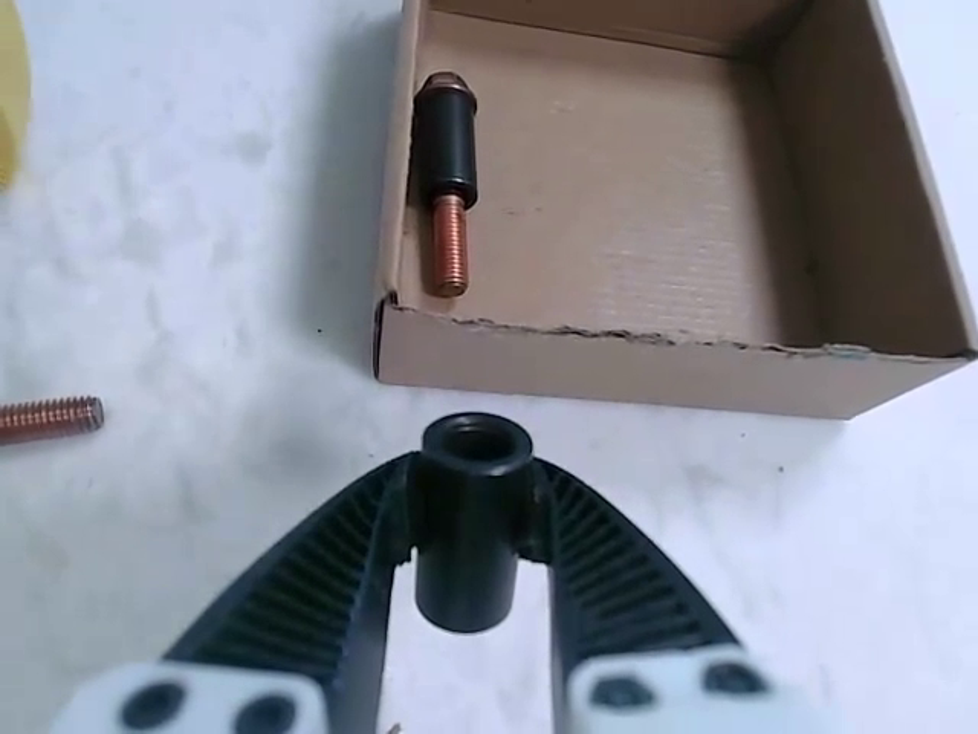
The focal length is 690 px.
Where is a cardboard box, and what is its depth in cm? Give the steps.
Location: (612, 360)
Edges: (382, 210), (942, 210)
Apparent size = 942 - 382 = 560 px
Real size ≈ 15.2 cm
Distance from the camera = focal length × real size / apparent size = 690 × 15.2 / 560 = 18.7 cm
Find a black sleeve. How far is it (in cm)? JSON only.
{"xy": [471, 535], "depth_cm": 12.2}
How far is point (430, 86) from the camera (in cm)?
21.4
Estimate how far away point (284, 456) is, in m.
0.185
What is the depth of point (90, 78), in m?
0.219
